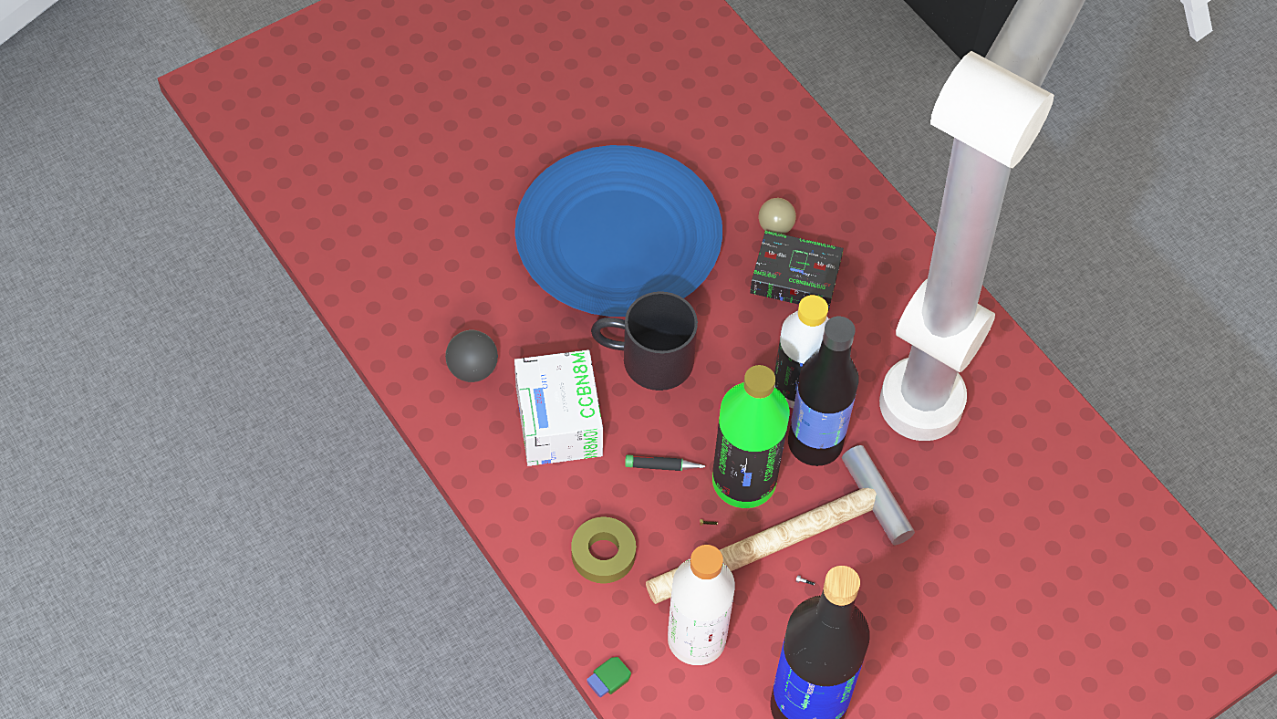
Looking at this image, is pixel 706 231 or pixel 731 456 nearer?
pixel 731 456

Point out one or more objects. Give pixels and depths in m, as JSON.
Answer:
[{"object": "box", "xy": [558, 408], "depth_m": 2.012}, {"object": "bottle", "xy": [822, 652], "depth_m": 1.726}]

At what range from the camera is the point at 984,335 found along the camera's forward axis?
1956 millimetres

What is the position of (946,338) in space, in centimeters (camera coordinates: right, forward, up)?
(30.7, 191.8, 2.0)

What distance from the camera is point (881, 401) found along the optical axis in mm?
2078

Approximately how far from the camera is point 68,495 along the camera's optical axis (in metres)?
2.740

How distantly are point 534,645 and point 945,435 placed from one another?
802 mm

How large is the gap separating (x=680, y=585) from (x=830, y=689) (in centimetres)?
17.2

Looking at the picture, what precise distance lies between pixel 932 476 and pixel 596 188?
51.6 centimetres

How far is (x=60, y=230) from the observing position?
2971mm

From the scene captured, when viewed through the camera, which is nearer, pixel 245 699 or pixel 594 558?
pixel 594 558

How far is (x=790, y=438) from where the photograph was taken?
2051 millimetres

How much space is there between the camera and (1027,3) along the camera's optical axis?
1662mm

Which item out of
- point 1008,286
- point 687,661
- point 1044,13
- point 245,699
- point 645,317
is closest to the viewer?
point 1044,13

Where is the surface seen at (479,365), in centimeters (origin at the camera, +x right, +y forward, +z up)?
(-17.1, 205.8, -0.6)

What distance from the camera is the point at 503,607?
8.754ft

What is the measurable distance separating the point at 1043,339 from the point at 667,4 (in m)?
0.887

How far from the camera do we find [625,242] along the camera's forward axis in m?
2.192
